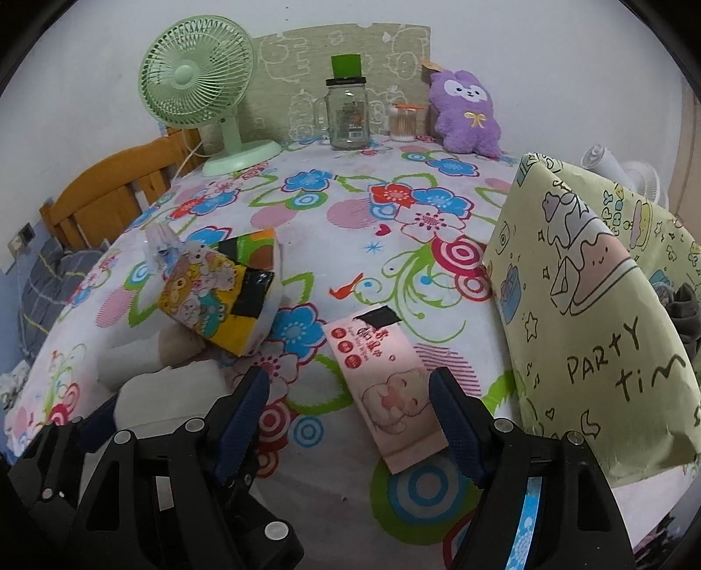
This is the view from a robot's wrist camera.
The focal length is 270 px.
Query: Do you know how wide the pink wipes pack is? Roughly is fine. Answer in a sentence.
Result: The estimated width of the pink wipes pack is 4 cm.
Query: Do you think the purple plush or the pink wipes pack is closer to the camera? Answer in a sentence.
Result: Of the pink wipes pack and the purple plush, the one nearer the lens is the pink wipes pack.
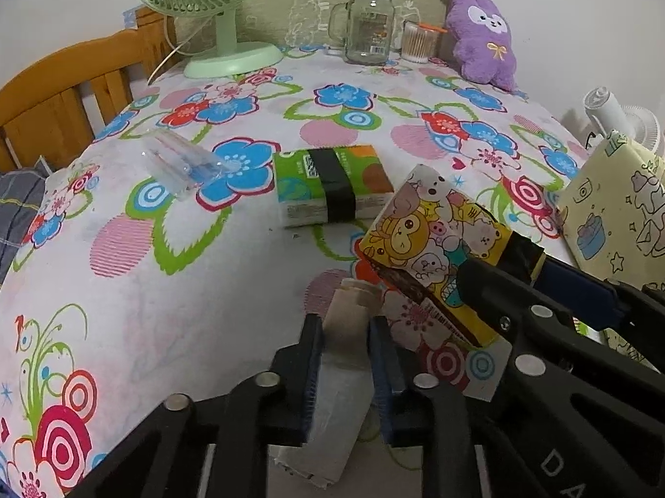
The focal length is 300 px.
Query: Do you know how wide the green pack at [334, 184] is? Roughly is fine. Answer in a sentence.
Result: The estimated width of the green pack at [334, 184] is 7 cm.
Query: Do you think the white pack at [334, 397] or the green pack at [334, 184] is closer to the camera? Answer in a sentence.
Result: Of the green pack at [334, 184] and the white pack at [334, 397], the one nearer the lens is the white pack.
